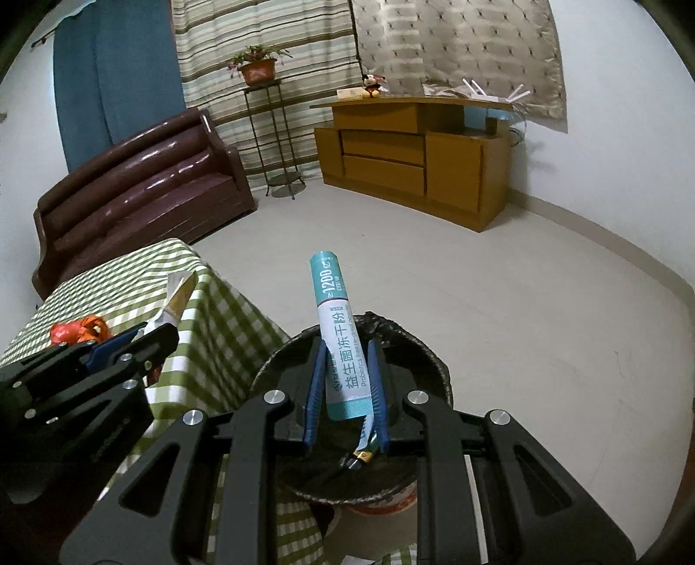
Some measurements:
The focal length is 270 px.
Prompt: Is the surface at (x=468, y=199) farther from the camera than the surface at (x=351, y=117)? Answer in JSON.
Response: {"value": false}

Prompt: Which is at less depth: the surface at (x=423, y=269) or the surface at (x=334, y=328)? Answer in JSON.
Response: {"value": "surface at (x=334, y=328)"}

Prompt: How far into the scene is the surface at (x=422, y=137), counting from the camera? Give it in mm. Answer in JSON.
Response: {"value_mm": 1159}

